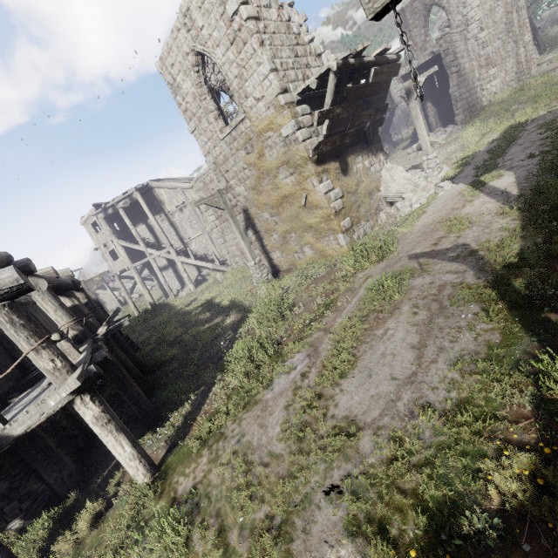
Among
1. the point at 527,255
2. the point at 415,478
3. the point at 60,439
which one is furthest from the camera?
the point at 60,439

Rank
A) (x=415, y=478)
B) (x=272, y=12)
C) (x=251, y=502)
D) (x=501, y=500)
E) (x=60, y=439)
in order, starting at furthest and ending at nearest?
(x=272, y=12) > (x=60, y=439) > (x=251, y=502) > (x=415, y=478) > (x=501, y=500)

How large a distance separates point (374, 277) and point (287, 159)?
19.8 ft

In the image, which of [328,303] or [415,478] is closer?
[415,478]

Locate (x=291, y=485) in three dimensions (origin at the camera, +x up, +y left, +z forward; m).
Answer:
(-2.96, -0.18, 4.00)

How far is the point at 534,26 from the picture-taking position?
103ft

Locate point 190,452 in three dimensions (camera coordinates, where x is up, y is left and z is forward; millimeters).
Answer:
(-3585, 1824, 5750)

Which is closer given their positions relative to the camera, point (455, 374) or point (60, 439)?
point (455, 374)

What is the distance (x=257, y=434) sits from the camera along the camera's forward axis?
5.22 meters

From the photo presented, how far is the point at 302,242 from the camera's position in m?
12.9

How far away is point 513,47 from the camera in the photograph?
21750mm

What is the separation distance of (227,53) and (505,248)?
11.2 metres

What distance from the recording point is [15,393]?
22.0 ft

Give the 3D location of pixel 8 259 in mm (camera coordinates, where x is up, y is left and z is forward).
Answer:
(474, 6538, 6738)

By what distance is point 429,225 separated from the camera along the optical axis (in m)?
9.71

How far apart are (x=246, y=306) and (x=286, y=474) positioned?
9.82 meters

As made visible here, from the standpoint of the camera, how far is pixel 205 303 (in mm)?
18781

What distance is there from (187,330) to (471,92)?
28654 mm

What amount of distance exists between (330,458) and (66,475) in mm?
6984

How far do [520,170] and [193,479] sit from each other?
13099mm

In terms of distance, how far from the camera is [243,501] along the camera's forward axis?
13.3 ft

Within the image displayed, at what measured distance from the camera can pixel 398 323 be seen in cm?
606

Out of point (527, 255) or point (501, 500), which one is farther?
point (527, 255)
